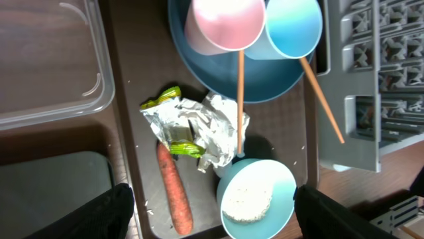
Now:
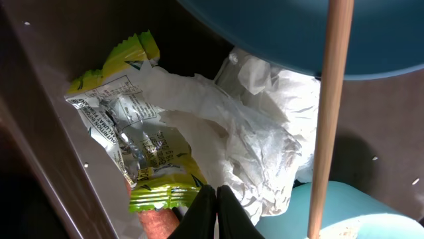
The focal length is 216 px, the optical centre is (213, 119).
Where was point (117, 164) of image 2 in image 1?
[160, 138]
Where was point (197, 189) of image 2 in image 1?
[195, 146]
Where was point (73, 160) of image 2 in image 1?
[132, 142]
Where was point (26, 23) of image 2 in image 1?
[128, 81]
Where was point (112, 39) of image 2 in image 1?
[160, 89]
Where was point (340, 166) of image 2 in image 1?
[257, 152]
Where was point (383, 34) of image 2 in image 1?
[258, 91]
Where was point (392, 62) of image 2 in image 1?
[259, 98]
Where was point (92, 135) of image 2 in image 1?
[151, 126]
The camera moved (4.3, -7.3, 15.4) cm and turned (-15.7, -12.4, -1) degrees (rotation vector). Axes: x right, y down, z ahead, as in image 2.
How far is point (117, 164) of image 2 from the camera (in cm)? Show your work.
Match in image 1: (160, 138)
Lens distortion: small
Corrected for the turn = (160, 138) rotated by (15.7, 12.4, 1) degrees = (208, 78)
Disparity in x = 208 − 117 = 91 px
Pixels from centre = 208 − 213 = -5 px
Depth = (focal length × move right − pixels from centre × move ahead) / disparity = (216 × 4.3 − (-5) × 15.4) / 91 = (928.8 − (-77)) / 91 = 1005.8 / 91 = 11.1 cm
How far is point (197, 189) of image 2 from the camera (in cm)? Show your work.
Match in image 1: (195, 146)
Lens distortion: small
Corrected for the turn = (195, 146) rotated by (15.7, 12.4, 1) degrees = (242, 86)
Disparity in y = 86 − 189 = -103 px
Pixels from centre = 86 − 119 = -33 px
Depth = (focal length × move down − pixels from centre × move ahead) / disparity = (216 × (-7.3) − (-33) × 15.4) / (-103) = (-1576.8 − (-508.2)) / (-103) = -1068.6 / (-103) = 10.4 cm
